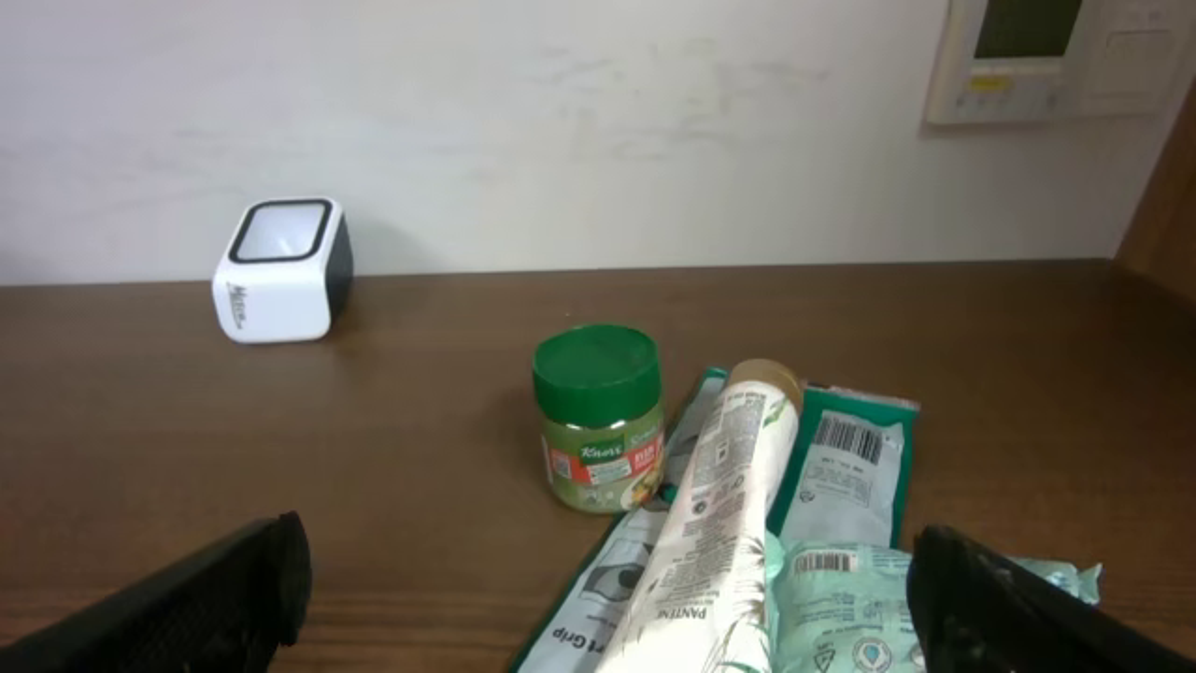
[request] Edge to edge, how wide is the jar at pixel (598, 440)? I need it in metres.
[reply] 0.062
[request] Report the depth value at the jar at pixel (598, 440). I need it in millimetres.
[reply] 297
